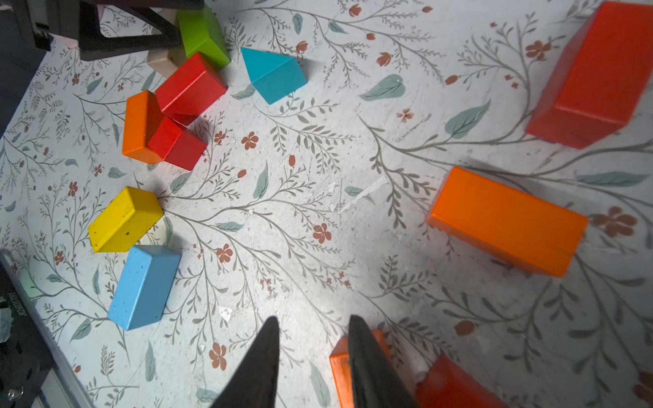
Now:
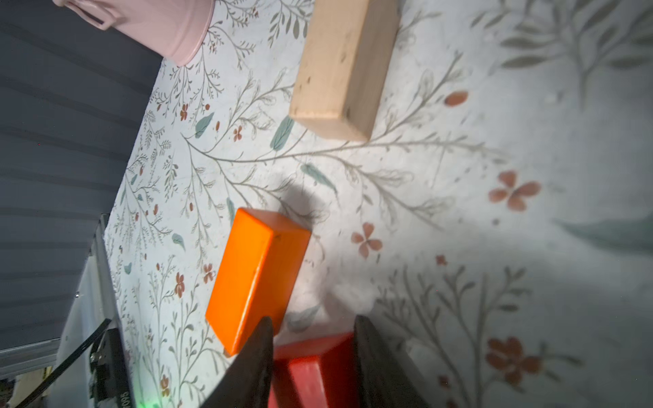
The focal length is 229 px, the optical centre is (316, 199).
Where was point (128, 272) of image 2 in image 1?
[10, 210]
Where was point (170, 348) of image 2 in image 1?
[65, 231]
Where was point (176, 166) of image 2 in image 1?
[68, 116]
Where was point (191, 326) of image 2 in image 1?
[83, 207]
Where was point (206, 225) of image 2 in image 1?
[96, 144]
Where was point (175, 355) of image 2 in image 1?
[69, 233]
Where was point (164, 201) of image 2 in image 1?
[56, 142]
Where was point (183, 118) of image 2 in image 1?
[75, 84]
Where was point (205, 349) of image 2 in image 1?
[96, 212]
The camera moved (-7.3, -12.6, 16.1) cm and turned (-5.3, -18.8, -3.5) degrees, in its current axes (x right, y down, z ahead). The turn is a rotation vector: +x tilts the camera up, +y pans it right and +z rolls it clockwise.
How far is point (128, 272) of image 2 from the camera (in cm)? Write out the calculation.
Same point in image 1: (10, 210)
Lens distortion: small
With the camera's turn undone = (10, 210) rotated by (5.3, 18.8, 3.5) degrees = (159, 177)
Shift in y = 177 − 272 = -95 px
Pixels from centre = 177 − 199 = -22 px
Depth = (focal length × move down − pixels from centre × move ahead) ÷ shift = (229 × (-12.6) − (-22) × 16.1) ÷ (-95) = (-2885.4 − (-354.2)) ÷ (-95) = -2531.2 ÷ (-95) = 26.6 cm
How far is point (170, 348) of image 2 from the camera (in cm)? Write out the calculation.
Same point in image 1: (65, 231)
Lens distortion: small, but non-square pixels can throw off triangulation
Depth ≈ 19.3 cm
